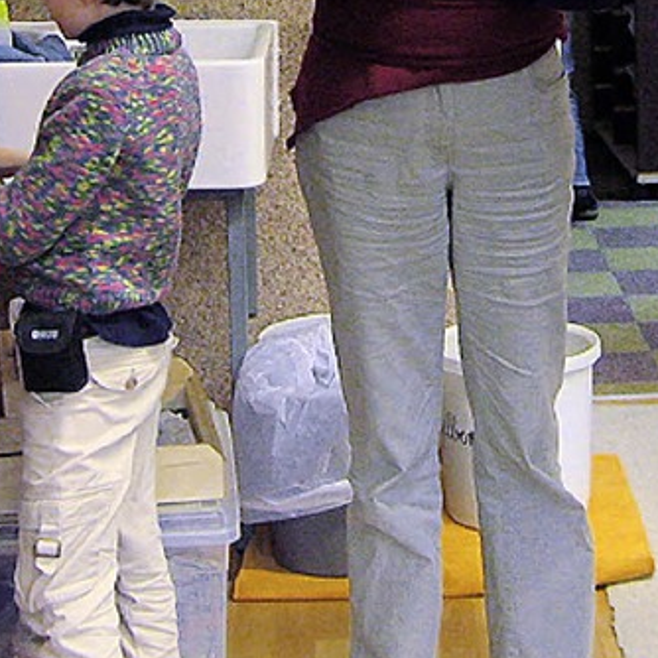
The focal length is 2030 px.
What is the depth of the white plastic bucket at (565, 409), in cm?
318.9
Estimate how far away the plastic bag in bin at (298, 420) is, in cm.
313.3
